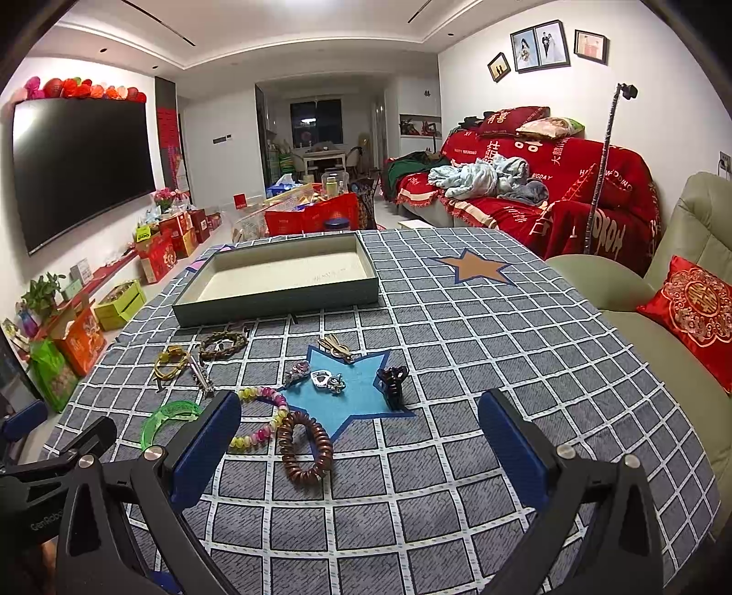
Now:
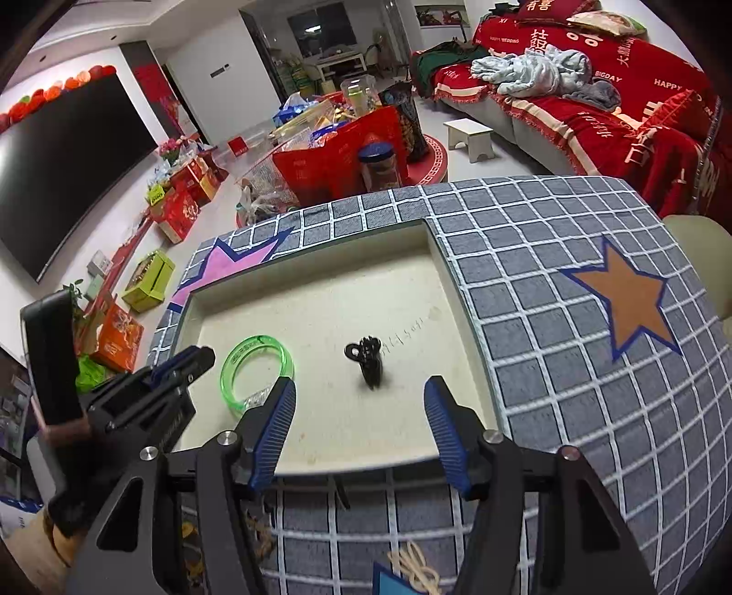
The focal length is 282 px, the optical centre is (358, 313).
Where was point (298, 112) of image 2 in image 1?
[286, 189]
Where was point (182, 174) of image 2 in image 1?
[170, 223]
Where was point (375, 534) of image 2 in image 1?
[311, 332]
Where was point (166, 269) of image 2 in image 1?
[139, 299]
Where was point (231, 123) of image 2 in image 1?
[216, 195]
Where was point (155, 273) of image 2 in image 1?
[129, 299]
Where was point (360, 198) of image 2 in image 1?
[323, 232]
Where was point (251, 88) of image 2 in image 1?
[243, 164]
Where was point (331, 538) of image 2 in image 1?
[284, 337]
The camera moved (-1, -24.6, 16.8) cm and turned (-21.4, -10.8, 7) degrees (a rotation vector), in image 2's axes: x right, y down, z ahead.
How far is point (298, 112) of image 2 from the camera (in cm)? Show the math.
In image 1: (286, 189)
Lens distortion: too large to triangulate
Depth by eye ~ 80.5 cm
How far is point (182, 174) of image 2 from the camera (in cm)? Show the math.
In image 1: (170, 223)
Lens distortion: too large to triangulate
Depth by eye ~ 185.9 cm
